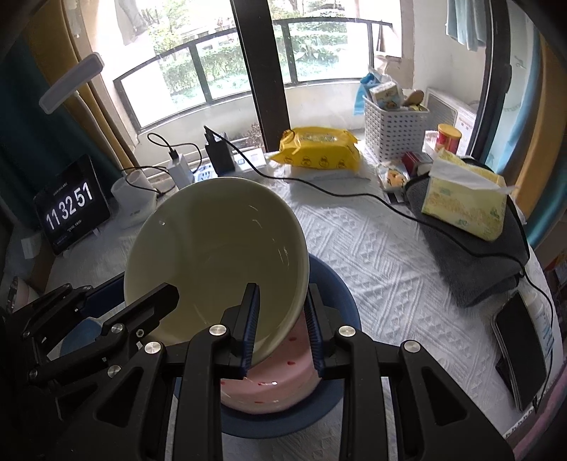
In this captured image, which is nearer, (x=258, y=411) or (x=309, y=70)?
(x=258, y=411)

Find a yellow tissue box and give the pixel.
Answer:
[464, 206]

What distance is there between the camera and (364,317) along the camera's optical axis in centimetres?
21.5

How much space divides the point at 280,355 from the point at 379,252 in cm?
17.4

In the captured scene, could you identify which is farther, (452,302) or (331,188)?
(331,188)

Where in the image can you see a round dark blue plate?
(340, 305)

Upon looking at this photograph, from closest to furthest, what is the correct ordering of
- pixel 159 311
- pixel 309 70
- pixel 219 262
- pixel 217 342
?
1. pixel 217 342
2. pixel 159 311
3. pixel 219 262
4. pixel 309 70

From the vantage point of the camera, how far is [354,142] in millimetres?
348

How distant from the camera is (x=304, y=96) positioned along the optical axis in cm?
158.9

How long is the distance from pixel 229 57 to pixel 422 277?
6.348ft

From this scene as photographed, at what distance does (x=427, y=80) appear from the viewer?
53.60 inches

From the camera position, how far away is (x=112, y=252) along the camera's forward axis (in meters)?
0.344

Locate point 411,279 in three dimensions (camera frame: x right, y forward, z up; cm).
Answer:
(16.0, 22.6, -5.9)

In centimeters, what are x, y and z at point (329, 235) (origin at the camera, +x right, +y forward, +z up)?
(6.7, 29.2, -0.6)

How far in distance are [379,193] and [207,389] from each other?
1.127ft

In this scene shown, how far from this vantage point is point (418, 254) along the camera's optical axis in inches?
9.61

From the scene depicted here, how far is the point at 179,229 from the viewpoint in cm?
15.1

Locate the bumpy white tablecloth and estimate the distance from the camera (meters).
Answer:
(383, 255), 0.256 meters

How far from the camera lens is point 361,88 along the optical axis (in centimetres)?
32.3

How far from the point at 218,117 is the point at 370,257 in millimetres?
1855
